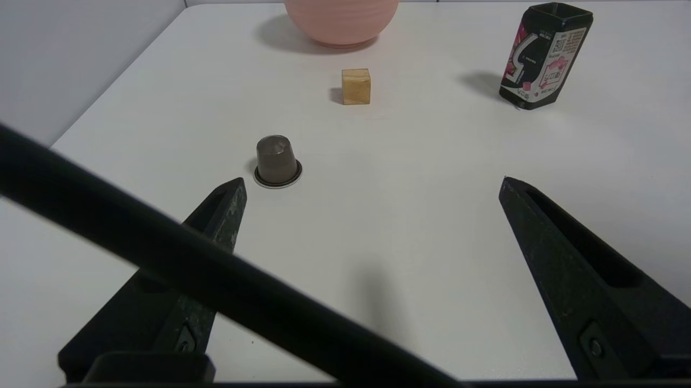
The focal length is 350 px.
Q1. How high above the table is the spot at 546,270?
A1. Relative to the table, the height of the spot at 546,270 is 3.5 inches.

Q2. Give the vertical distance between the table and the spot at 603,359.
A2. Measured up from the table, the spot at 603,359 is at 3.7 inches.

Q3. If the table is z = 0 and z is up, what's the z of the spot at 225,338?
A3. Measured up from the table, the spot at 225,338 is at 0.0 inches.

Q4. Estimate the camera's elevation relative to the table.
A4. The camera is 6.8 inches above the table.

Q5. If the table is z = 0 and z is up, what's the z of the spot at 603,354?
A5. Measured up from the table, the spot at 603,354 is at 3.7 inches.

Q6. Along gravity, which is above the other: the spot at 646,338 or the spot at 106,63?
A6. The one that's higher is the spot at 646,338.

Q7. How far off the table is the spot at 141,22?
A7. The spot at 141,22 is 1.0 inches above the table.

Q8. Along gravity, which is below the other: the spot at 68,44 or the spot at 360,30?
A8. Of the spot at 68,44 and the spot at 360,30, the spot at 360,30 is lower.

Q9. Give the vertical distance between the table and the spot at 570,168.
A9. The spot at 570,168 is 0.0 inches above the table.

